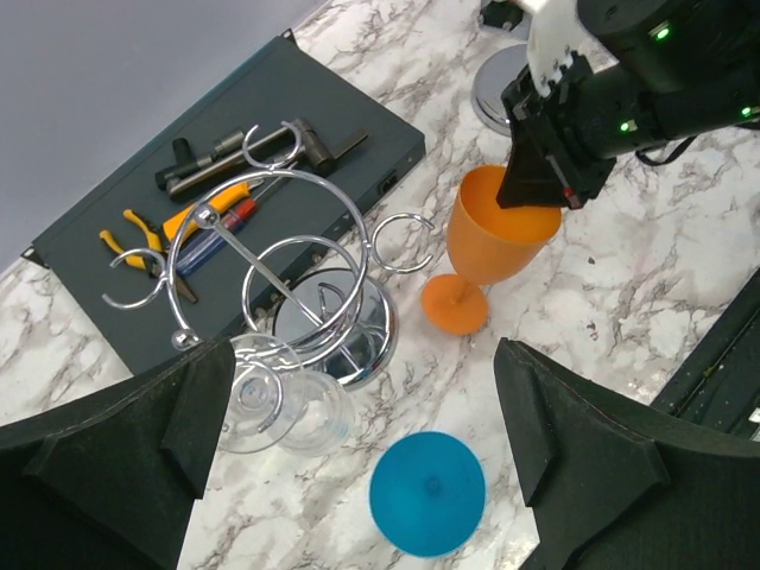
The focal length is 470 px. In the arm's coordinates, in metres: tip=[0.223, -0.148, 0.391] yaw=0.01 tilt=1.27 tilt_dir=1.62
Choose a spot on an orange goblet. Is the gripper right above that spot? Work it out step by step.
Orange goblet: at (492, 242)
Where the gripper would land: (421, 444)
Offset right in the picture ≈ 0.069 m
Offset up in the picture ≈ 0.132 m
Picture right, in the arm's axes = (cos(yaw), sin(yaw)) = (cos(0.01), sin(0.01)) = (1.000, 0.010)
Picture up, in the arm's axes = (-sin(yaw), cos(yaw)) = (-0.010, 1.000)
Move = offset right * picture right + offset up * picture up = 0.069 * (1.000, 0.010) + 0.132 * (-0.010, 1.000) = (0.068, 0.133) m
Target = tip + move = (0.223, -0.148) + (0.068, 0.133) = (0.291, -0.015) m
Distance to move = sqrt(0.068^2 + 0.133^2) = 0.149 m
Lined up (within 0.02 m)? 0.149 >= 0.02, so no
